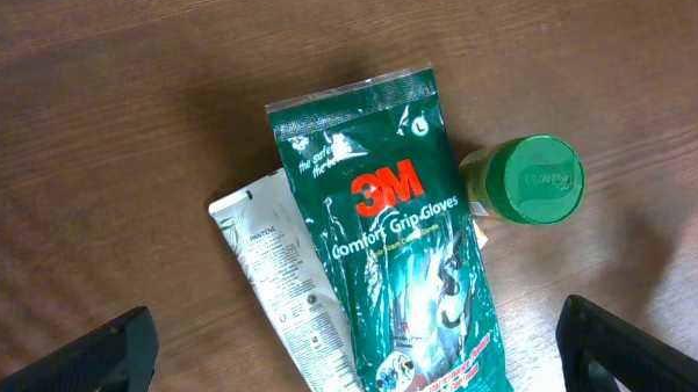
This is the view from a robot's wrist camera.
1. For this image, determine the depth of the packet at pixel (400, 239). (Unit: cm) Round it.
28
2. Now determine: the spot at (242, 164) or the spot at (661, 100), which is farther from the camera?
spot at (661, 100)
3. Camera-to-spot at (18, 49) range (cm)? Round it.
29
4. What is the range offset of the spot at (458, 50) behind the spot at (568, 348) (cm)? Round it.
26
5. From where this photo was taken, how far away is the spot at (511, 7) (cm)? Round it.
37
